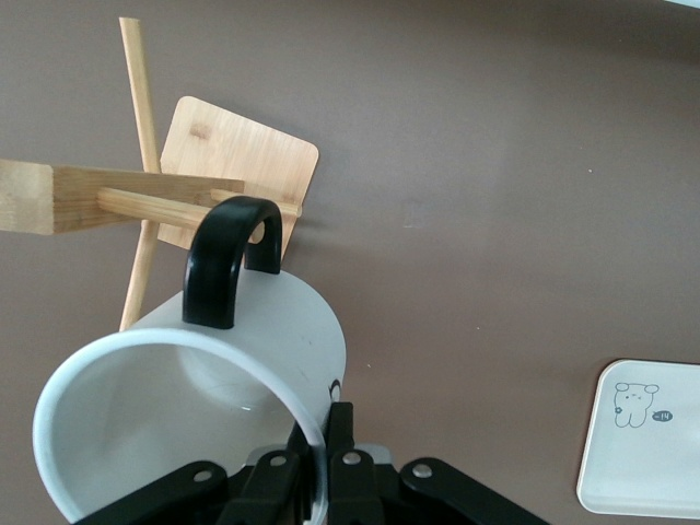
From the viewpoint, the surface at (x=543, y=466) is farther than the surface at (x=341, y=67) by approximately 9.9 cm.
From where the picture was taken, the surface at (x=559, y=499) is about 57.1 cm away.
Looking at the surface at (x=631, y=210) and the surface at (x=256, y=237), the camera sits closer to the surface at (x=256, y=237).
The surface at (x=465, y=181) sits 49.2 cm from the camera.
